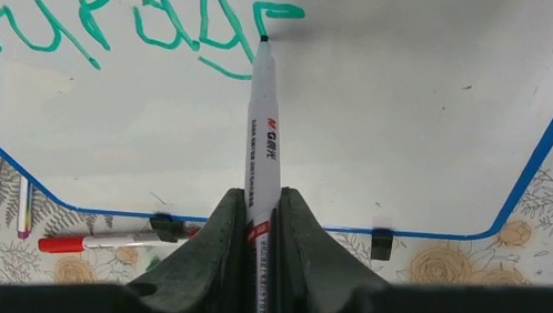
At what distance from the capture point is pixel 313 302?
0.07 m

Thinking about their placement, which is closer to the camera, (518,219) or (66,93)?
(66,93)

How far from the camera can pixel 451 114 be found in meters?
0.20

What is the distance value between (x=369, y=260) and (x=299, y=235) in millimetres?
259

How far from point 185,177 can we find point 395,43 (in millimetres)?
163

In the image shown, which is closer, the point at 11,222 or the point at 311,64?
the point at 311,64

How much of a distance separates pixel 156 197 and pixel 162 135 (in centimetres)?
8.2

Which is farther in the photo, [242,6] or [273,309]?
[242,6]

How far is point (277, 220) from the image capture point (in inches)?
4.85

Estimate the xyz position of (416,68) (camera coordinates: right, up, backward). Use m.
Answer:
(0.052, 0.033, -0.178)

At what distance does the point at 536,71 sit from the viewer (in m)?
0.17

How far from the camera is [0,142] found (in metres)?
0.28

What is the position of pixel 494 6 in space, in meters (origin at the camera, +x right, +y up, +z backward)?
(0.067, 0.047, -0.147)

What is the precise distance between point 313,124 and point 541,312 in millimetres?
187

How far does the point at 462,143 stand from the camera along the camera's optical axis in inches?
8.42

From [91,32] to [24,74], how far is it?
0.180 feet

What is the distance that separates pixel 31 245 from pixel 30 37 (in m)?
0.27

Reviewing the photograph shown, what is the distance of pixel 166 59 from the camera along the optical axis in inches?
7.75

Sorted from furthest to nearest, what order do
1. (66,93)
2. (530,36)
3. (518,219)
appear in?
(518,219), (66,93), (530,36)

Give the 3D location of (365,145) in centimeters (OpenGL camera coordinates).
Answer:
(4.2, 0.5, -22.7)

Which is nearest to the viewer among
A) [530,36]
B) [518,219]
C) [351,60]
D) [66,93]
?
[530,36]

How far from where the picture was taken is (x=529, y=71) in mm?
170

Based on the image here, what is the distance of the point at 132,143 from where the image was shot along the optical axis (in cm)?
26.3
